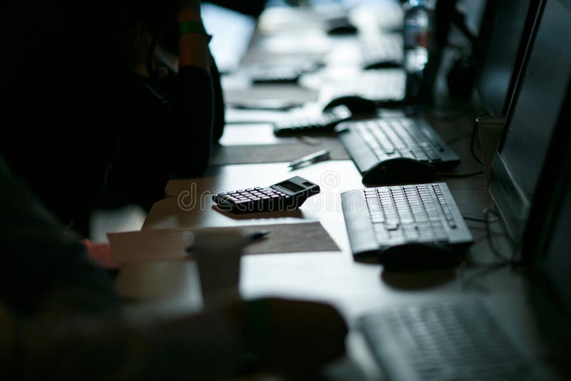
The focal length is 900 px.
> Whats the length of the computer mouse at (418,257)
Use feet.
0.3 ft.
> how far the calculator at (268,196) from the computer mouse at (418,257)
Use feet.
0.9 ft.
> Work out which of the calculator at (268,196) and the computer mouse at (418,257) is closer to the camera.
The computer mouse.
